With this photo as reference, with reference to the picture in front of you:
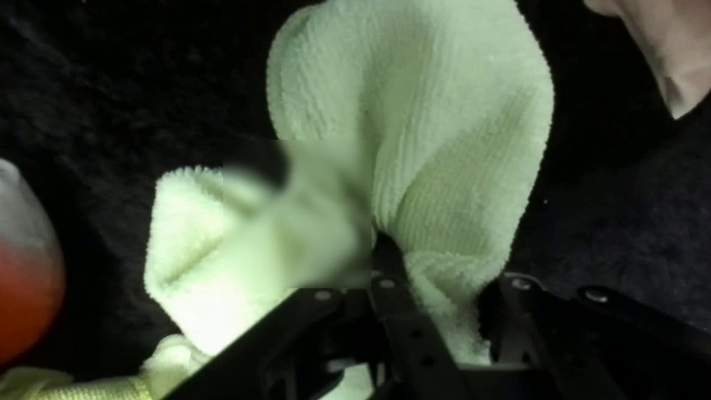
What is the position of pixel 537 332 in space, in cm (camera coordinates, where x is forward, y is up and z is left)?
(9.8, -2.9, -4.0)

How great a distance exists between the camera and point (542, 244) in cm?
18.2

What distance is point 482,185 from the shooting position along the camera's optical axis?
13.4cm

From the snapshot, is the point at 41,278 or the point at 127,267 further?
the point at 127,267

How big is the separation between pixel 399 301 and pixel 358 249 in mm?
35

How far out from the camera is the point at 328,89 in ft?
0.47

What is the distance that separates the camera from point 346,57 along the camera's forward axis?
140 mm

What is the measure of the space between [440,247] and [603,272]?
0.290 feet

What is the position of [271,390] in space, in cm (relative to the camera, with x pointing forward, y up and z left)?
(9.3, -4.0, 1.8)

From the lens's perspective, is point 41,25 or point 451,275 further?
point 41,25

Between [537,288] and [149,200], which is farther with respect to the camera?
[149,200]

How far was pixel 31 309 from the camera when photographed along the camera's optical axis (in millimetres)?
164

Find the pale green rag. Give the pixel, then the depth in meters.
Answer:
(460,74), 0.129 meters

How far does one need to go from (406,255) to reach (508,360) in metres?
0.04

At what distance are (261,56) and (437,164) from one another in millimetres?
81

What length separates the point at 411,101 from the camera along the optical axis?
0.13 m

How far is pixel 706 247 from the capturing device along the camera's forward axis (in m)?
0.18

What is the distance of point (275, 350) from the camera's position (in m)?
0.10
